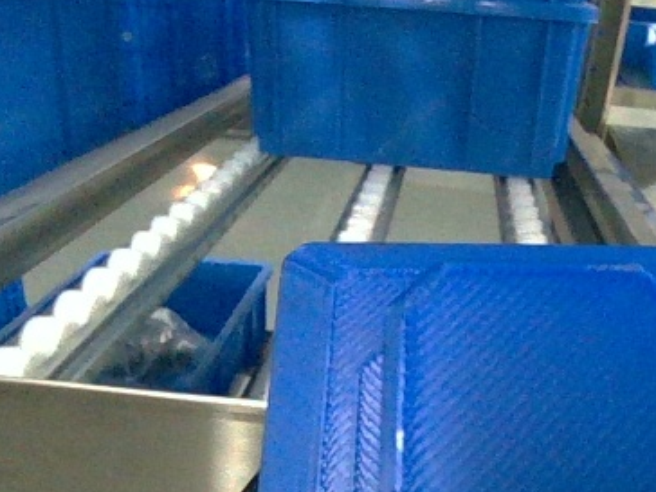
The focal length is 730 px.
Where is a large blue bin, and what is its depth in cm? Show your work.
Location: (422, 13)
Edge pixels: (250, 3), (592, 20)
Size in the image = √((592 − 250)² + (20 − 3)²) = 342 px
Actual size ≈ 32.3 cm
Distance from the camera = focal length × actual size / size in the image = 730 × 32.3 / 342 = 68.9 cm
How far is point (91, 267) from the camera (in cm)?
45.1
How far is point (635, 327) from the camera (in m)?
0.066
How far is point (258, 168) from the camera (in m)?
0.771
